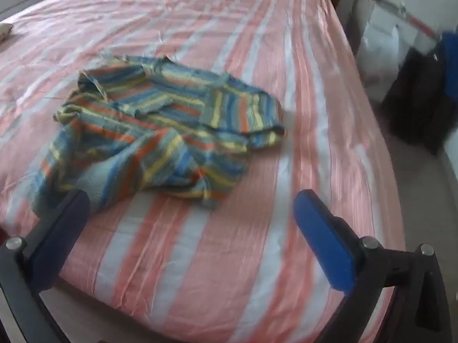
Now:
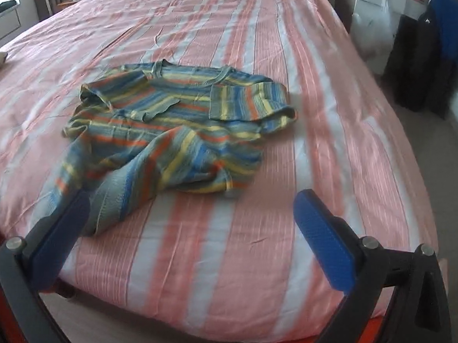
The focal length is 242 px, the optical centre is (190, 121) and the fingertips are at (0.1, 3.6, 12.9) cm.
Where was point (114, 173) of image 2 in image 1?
[99, 164]
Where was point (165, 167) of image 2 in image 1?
[148, 166]
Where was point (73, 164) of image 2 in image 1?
[60, 150]
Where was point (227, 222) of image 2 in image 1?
[200, 229]
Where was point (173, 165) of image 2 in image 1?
[156, 165]
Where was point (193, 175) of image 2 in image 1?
[174, 179]
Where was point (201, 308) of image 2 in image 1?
[164, 308]
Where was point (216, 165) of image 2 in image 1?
[197, 173]
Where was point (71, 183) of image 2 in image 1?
[56, 168]
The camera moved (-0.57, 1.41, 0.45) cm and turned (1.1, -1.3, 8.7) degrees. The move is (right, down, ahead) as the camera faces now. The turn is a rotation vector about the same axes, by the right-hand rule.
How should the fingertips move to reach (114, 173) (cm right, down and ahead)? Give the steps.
Match in image 1: (99, 164)
Lens distortion: small
With the camera's turn undone = (99, 164) rotated by (-1.1, 1.3, -8.7) degrees = (113, 181)
Parallax in y = 181 − 173 = 8 px, too small to triangulate
Depth by eye ≈ 31.7 cm
Right of the camera ≈ -10.5 cm
Down from the camera ≈ 7.2 cm
From the fingertips = (right, down, depth) − fingertips = (-10.5, 7.2, 31.7) − (0.1, 3.6, 12.9) = (-10.6, 3.6, 18.8) cm
Between the fingers? no
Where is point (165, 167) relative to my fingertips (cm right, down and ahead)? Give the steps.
Match in image 1: (148, 166)
Lens distortion: small
With the camera's turn undone = (148, 166) rotated by (-1.1, 1.3, -8.7) degrees = (161, 176)
Parallax in y = 176 − 167 = 9 px, too small to triangulate
Depth by eye ≈ 29.8 cm
Right of the camera ≈ -3.2 cm
Down from the camera ≈ 5.8 cm
From the fingertips = (right, down, depth) − fingertips = (-3.2, 5.8, 29.8) − (0.1, 3.6, 12.9) = (-3.3, 2.2, 16.9) cm
Between the fingers? no
